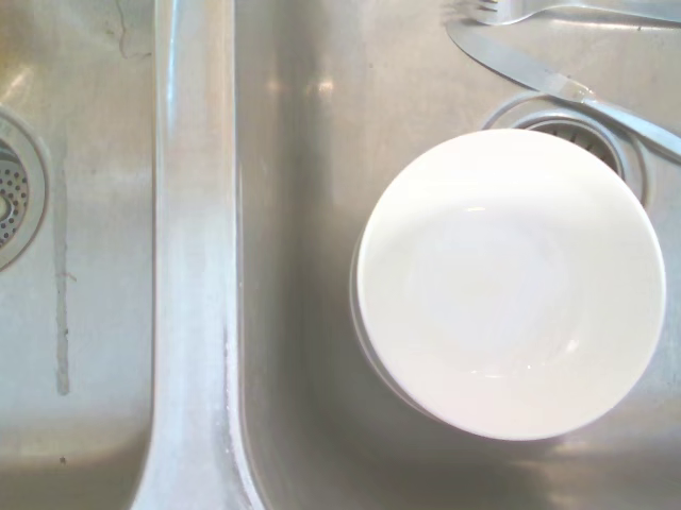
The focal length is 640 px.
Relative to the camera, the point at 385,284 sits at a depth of 308 millimeters.
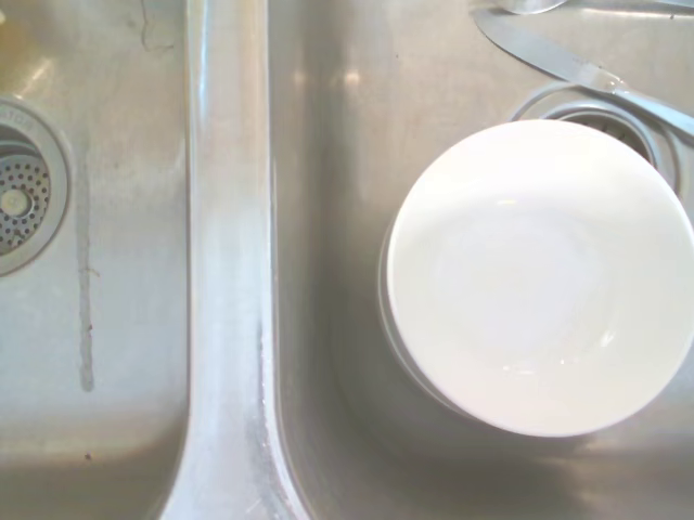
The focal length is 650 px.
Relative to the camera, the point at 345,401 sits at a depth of 387 millimeters.
